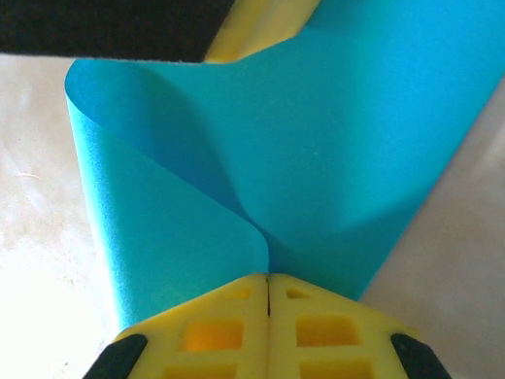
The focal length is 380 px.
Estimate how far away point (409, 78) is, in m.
0.08
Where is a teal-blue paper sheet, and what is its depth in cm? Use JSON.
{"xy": [290, 159], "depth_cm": 9.2}
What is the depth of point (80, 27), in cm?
4.6
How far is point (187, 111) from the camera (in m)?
0.10
